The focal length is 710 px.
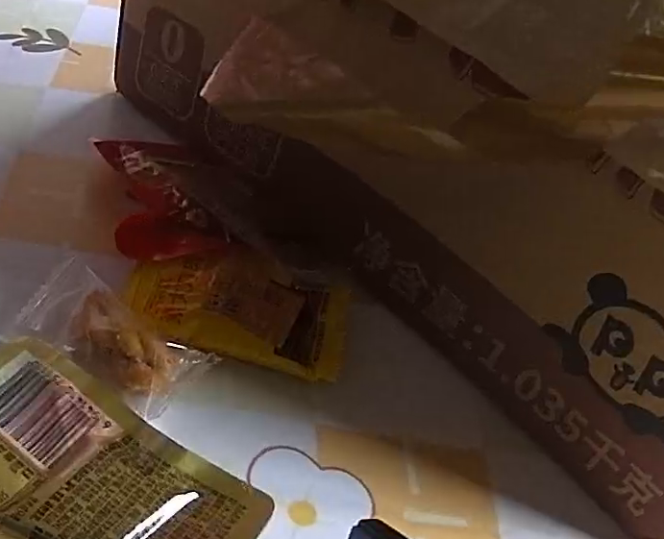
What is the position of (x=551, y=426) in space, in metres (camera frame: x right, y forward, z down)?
(0.071, 0.218, 0.047)

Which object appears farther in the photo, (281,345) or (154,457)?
(281,345)

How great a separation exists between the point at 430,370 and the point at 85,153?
15.7cm

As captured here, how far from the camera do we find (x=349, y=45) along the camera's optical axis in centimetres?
21.2

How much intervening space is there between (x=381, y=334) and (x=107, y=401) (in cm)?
10.0

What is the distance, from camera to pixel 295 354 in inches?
8.38

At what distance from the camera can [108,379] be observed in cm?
18.5

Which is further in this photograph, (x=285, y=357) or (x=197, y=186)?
(x=197, y=186)

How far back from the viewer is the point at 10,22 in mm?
349

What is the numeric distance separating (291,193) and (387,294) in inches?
2.01

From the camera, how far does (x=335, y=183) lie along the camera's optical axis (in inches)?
9.71

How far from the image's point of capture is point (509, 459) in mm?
219

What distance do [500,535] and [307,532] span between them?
0.060m

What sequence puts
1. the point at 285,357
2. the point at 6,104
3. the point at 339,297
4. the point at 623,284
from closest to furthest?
1. the point at 623,284
2. the point at 285,357
3. the point at 339,297
4. the point at 6,104

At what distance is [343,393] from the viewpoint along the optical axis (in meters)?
0.218

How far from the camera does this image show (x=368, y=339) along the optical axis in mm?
239

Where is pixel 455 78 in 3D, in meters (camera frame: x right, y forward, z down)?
(0.036, 0.191, -0.052)
